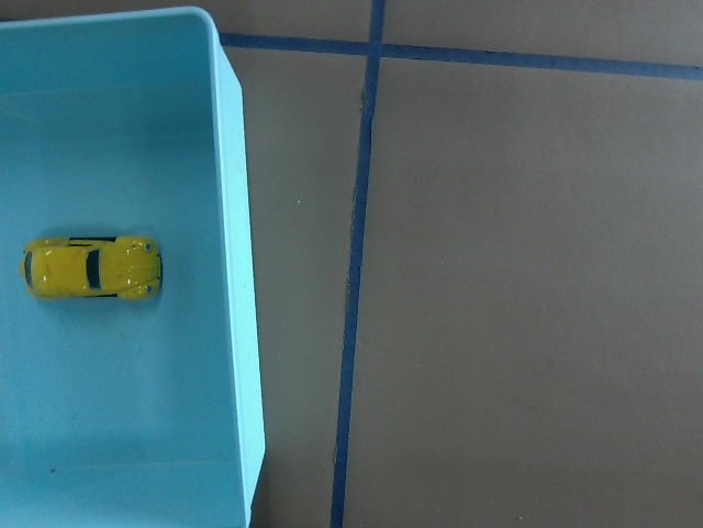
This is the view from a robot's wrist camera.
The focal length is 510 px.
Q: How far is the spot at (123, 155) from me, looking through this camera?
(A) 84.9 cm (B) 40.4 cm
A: (B) 40.4 cm
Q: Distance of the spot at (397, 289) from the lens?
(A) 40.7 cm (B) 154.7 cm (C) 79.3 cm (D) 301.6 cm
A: (A) 40.7 cm
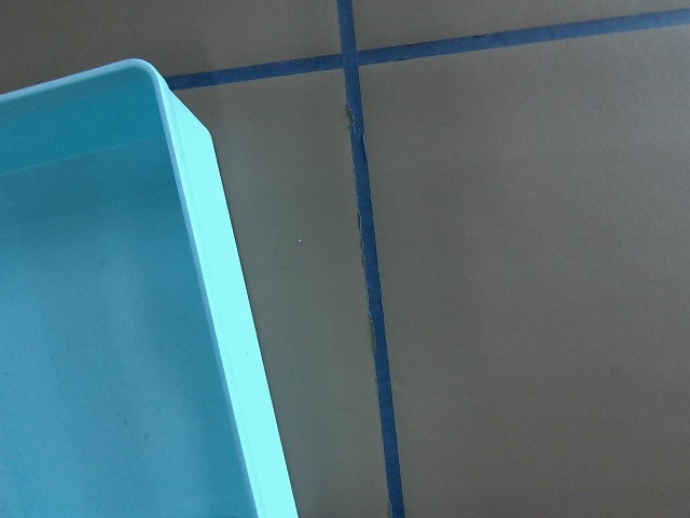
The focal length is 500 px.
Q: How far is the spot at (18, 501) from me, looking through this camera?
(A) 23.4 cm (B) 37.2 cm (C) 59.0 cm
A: (B) 37.2 cm
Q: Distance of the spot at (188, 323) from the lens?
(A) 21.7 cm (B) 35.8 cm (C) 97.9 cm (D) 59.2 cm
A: (B) 35.8 cm
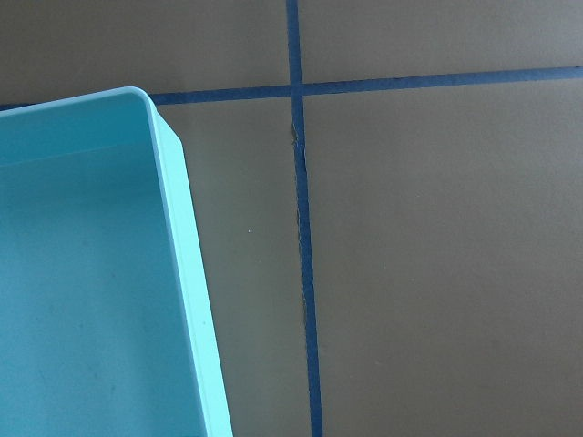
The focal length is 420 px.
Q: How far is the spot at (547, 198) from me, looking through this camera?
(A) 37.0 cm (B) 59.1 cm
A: (A) 37.0 cm
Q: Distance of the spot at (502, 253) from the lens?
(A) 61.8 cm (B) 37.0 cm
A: (B) 37.0 cm
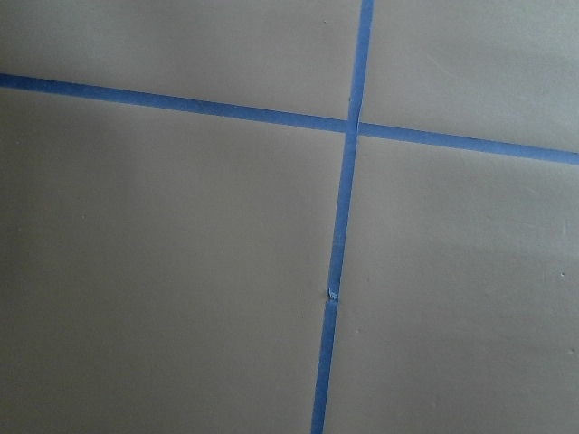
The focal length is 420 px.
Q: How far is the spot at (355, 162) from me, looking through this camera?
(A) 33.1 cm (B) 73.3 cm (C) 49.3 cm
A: (A) 33.1 cm
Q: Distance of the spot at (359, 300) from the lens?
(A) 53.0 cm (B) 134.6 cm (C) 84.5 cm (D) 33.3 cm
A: (D) 33.3 cm
